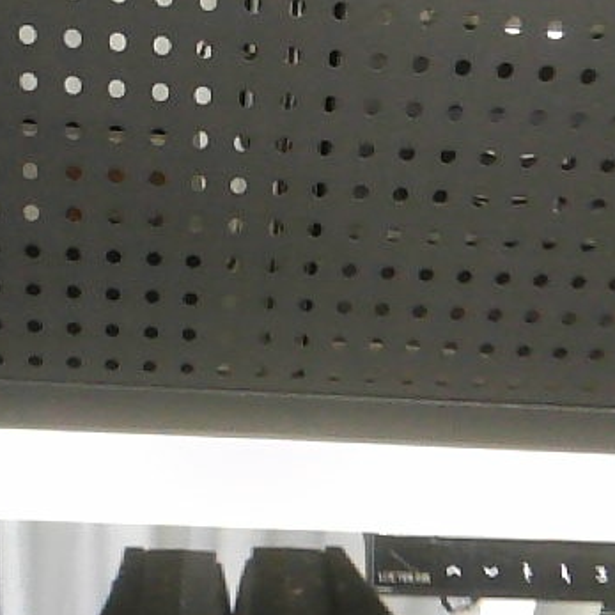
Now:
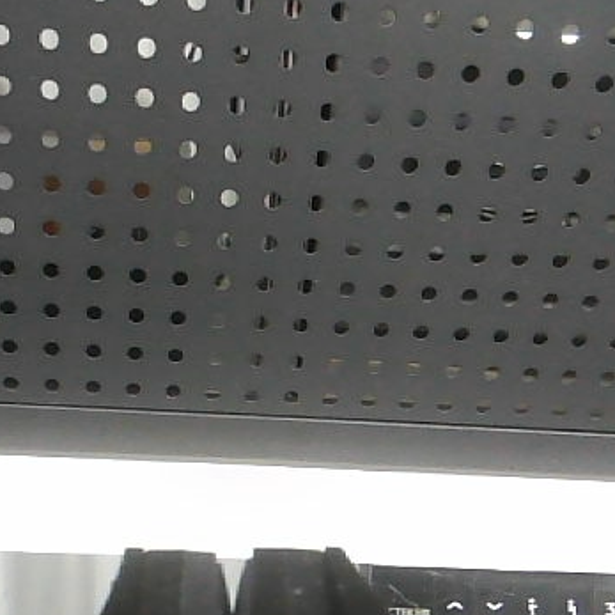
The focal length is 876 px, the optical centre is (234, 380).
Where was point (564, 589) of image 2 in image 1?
[557, 556]
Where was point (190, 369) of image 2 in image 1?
[202, 348]
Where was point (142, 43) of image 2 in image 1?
[158, 41]
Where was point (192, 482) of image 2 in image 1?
[205, 455]
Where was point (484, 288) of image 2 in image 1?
[480, 269]
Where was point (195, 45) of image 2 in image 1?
[207, 43]
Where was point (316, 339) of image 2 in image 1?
[321, 319]
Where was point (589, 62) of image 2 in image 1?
[574, 56]
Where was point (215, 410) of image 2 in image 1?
[226, 386]
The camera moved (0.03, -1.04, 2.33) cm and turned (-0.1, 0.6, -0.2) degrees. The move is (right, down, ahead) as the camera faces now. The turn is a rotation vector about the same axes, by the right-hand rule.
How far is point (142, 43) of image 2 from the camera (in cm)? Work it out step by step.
Match in image 1: (158, 41)
Lens distortion: small
With the camera's turn undone = (158, 41) rotated by (0.1, -0.6, 0.2) degrees = (150, 39)
Shift in x = 150 - 142 = 8 px, too small to triangulate
Depth ≈ 30.0 cm
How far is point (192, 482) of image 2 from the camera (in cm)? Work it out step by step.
Match in image 1: (205, 455)
Lens distortion: small
With the camera's turn undone = (205, 455) rotated by (0.1, -0.6, 0.2) degrees = (196, 453)
Shift in y = 453 - 482 = -29 px
Pixels from centre = 453 - 380 = 73 px
Depth = (focal length * move down - pixels from centre * move ahead) / shift = (876 * (-1.04) - 73 * 2.33) / (-29) = (-911.04 - 170.09) / (-29) = -1081.13 / (-29) = 37.3 cm
